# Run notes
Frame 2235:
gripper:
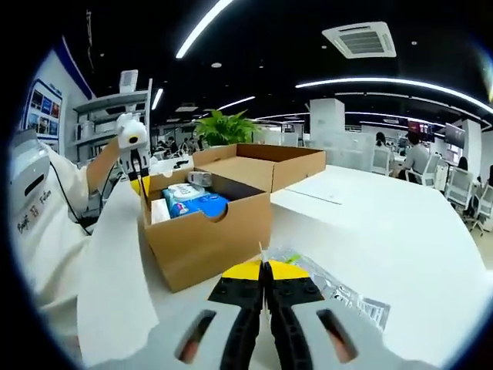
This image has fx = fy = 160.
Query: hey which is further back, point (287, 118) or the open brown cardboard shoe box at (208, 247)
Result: My answer is point (287, 118).
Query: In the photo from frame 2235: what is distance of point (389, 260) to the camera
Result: About 0.171 m.
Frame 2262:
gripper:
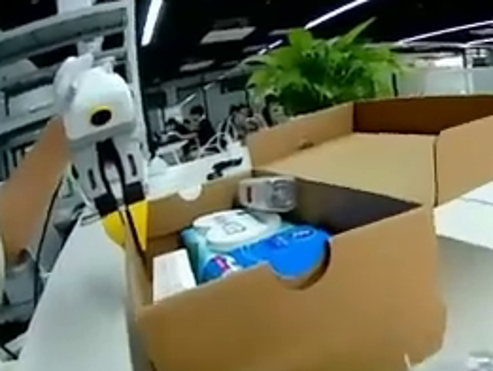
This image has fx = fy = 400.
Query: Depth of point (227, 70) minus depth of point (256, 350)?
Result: Depth difference is 5.383 m.
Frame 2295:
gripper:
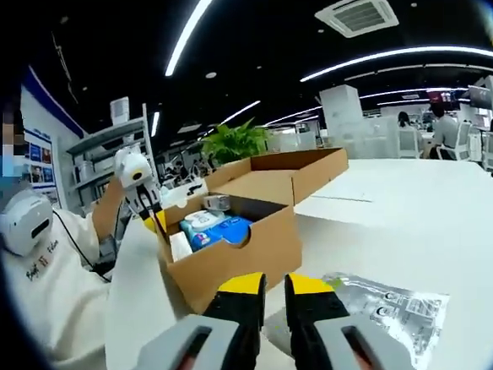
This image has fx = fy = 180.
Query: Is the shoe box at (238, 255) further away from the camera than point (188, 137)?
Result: no
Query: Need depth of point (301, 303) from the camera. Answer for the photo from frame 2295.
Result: Approximately 0.067 m.
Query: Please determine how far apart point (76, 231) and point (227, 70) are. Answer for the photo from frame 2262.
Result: ~4.921 m
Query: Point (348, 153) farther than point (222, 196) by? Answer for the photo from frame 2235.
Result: 0.652 m more distance.
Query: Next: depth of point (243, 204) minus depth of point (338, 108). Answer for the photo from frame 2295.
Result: Roughly -4.251 m.
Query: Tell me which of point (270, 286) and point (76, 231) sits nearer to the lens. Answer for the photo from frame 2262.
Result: Point (270, 286), by the look of it.
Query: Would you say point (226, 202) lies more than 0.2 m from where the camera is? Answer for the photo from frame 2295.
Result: yes
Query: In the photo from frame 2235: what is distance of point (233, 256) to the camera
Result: Looks like 0.191 m.
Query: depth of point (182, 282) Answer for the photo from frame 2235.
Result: Maybe 0.146 m.
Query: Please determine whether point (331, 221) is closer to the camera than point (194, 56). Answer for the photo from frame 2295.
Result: yes
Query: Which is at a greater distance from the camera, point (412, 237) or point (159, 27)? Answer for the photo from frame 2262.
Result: That would be point (159, 27).
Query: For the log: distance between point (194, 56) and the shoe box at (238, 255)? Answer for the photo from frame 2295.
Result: ~3.107 m
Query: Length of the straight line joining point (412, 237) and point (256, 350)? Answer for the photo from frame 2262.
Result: Best guess: 0.095 m.
